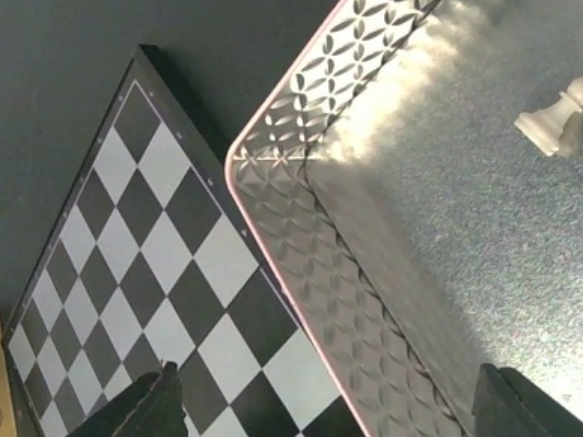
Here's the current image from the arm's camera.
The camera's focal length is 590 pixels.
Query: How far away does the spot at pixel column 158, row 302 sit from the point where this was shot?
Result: I'd estimate 12 in.
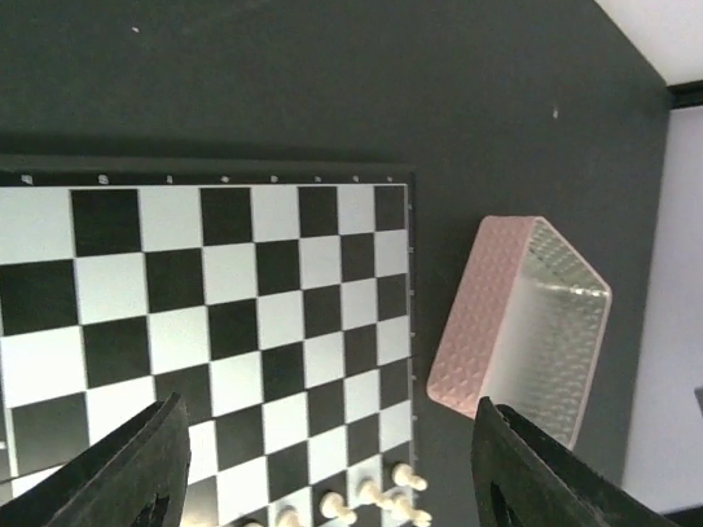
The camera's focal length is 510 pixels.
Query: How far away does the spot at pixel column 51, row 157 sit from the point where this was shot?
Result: I'd estimate 9 in.
